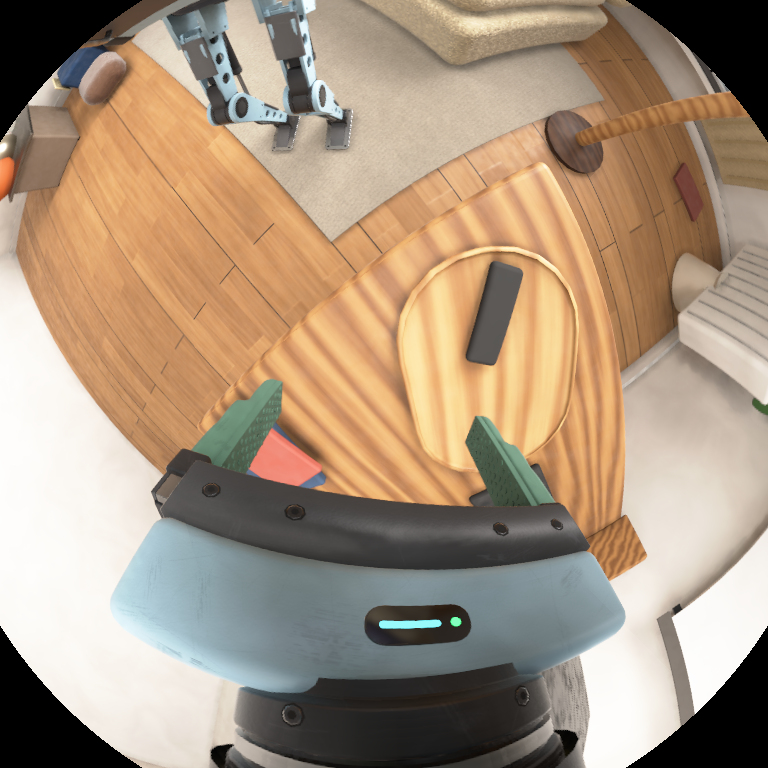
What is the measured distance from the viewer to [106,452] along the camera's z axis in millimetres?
1416

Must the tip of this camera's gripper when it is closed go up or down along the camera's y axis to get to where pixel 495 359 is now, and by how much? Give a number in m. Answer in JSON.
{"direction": "up", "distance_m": 0.053}

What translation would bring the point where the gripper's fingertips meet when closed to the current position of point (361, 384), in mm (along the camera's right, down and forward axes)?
(-33, -16, 281)

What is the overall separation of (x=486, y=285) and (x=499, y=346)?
9.0 centimetres

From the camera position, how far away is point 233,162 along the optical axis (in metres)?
0.77

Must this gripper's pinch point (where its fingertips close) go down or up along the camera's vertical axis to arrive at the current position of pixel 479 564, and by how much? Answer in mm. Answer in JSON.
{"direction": "down", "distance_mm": 22}

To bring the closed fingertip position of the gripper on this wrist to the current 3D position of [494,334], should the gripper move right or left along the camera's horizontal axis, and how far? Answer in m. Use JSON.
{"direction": "right", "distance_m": 0.157}

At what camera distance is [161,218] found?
2.813 feet

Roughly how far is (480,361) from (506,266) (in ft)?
0.46

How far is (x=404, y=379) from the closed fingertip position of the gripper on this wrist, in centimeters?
26.1

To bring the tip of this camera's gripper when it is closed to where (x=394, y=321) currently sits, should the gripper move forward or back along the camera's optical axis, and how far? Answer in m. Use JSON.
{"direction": "forward", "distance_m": 0.228}

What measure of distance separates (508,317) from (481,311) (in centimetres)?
4.1

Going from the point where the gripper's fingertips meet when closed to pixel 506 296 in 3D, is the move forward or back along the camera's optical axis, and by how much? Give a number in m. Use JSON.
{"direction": "forward", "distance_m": 0.176}

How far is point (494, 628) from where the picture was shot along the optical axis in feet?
0.11

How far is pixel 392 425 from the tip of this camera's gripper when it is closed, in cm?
32.6

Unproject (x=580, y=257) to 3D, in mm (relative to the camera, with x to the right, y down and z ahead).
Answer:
(299, -193, 310)

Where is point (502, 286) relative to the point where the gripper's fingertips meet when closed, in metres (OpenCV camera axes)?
(0.159, -0.146, 0.170)

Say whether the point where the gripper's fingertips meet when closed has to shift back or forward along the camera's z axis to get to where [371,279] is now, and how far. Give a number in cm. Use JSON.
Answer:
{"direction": "forward", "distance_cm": 19.9}

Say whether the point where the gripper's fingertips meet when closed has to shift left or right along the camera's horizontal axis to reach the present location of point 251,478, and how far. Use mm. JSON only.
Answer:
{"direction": "left", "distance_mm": 30}

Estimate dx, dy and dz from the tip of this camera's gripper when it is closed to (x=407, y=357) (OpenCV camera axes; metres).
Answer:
(0.037, -0.056, 0.247)
